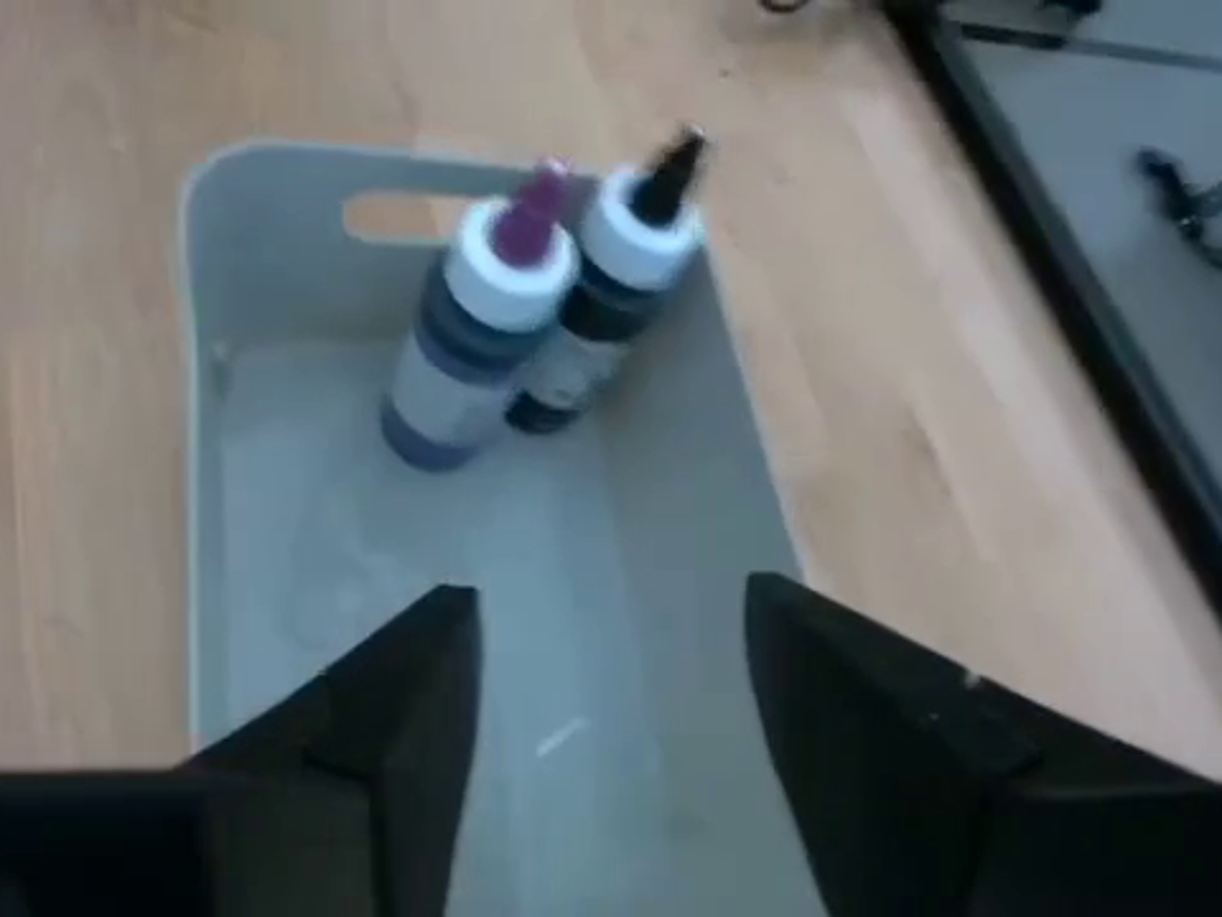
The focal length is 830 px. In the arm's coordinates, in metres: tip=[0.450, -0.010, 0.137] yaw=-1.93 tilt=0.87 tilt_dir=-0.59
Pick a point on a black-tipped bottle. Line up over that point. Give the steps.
Black-tipped bottle: pixel (642, 217)
Spot straight below the gripper: (438, 753)
Gap right in the picture ≈ 0.024 m
Gap up in the picture ≈ 0.107 m
Picture right, in the arm's axes = (cos(yaw), sin(yaw)) = (cos(-1.93), sin(-1.93)) = (-0.352, -0.936)
Picture up, in the arm's axes = (-sin(yaw), cos(yaw)) = (0.936, -0.352)
Move = gap right × picture right + gap up × picture up = 0.024 × (-0.352, -0.936) + 0.107 × (0.936, -0.352) = (0.092, -0.060) m
New position = tip + move = (0.450, -0.010) + (0.092, -0.060) = (0.542, -0.070) m
Length of the move = √(0.092² + (-0.060)²) = 0.110 m
Lined up before the move (within 0.02 m)? 0.110 ≥ 0.02, so no
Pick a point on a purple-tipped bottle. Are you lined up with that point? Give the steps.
Purple-tipped bottle: pixel (507, 271)
Spot straight below the gripper: (438, 753)
Gap right in the picture ≈ -0.006 m, ignoring height (the point only appears right of the landing spot because of the viewpoint)
Gap up in the picture ≈ 0.091 m
Picture right, in the arm's axes = (cos(yaw), sin(yaw)) = (cos(-1.93), sin(-1.93)) = (-0.352, -0.936)
Picture up, in the arm's axes = (-sin(yaw), cos(yaw)) = (0.936, -0.352)
Move = gap right × picture right + gap up × picture up = -0.006 × (-0.352, -0.936) + 0.091 × (0.936, -0.352) = (0.087, -0.026) m
New position = tip + move = (0.450, -0.010) + (0.087, -0.026) = (0.537, -0.036) m
Length of the move = √(0.087² + (-0.026)²) = 0.091 m
Lined up (within 0.02 m)? 0.091 ≥ 0.02, so no
